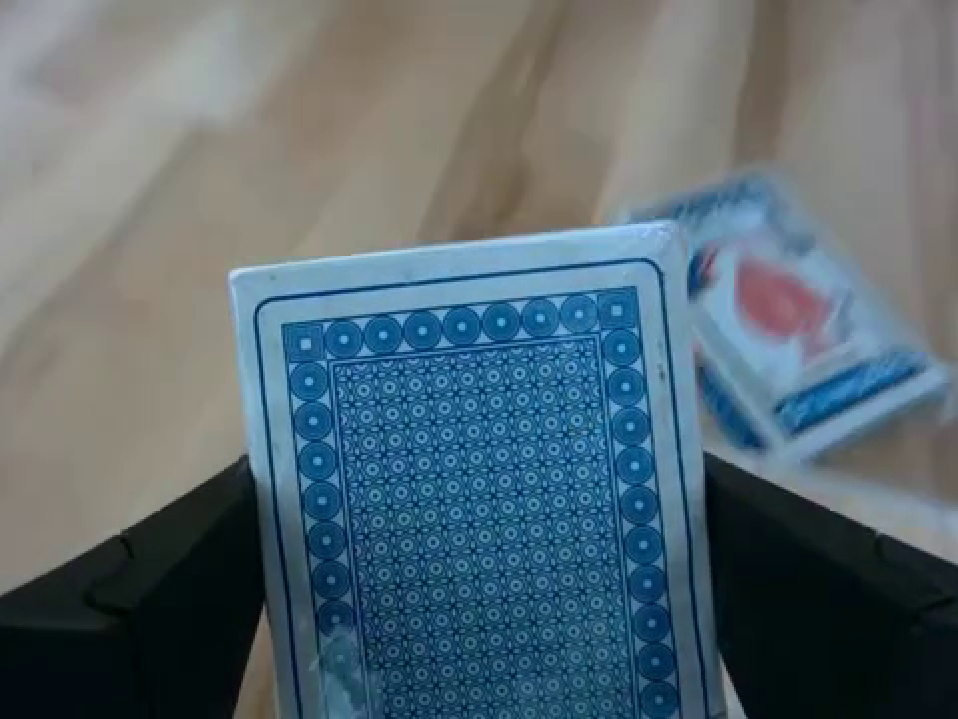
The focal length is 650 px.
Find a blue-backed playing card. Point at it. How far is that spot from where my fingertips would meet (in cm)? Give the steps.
Where the fingertips would meet: at (480, 478), depth ≈ 11.0 cm
Blue-backed playing card: at (476, 480), depth ≈ 9.0 cm
Forward = object depth − fingertip depth = 9.0 − 11.0 = -2.0 cm
Right of the fingertips ≈ -0.2 cm
Down from the fingertips ≈ -0.3 cm
Straight-line distance = √(forward² + right² + down²) = √((-2.0)² + (-0.2)² + (-0.3)²) = 2.0 cm
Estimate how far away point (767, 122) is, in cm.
26.8
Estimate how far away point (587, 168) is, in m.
0.242
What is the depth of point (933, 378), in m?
0.187
